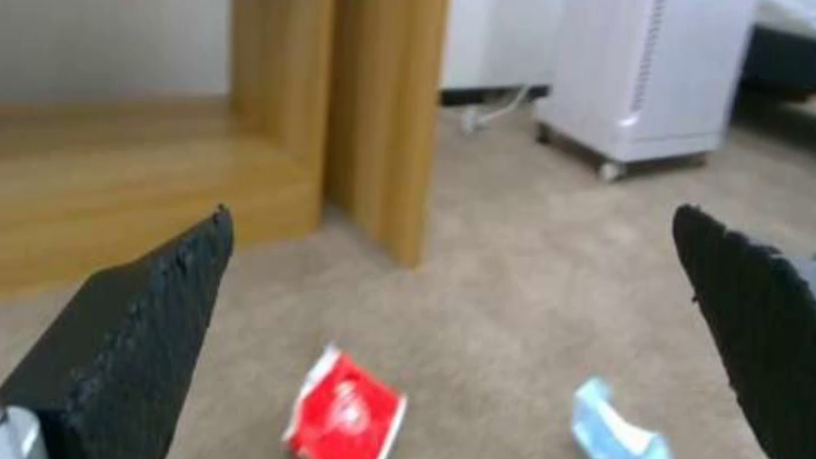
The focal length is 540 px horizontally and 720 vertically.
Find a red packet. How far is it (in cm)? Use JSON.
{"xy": [346, 417], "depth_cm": 52.8}
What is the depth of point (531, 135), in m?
1.612
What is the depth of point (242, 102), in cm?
106.9
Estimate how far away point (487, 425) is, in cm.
61.2
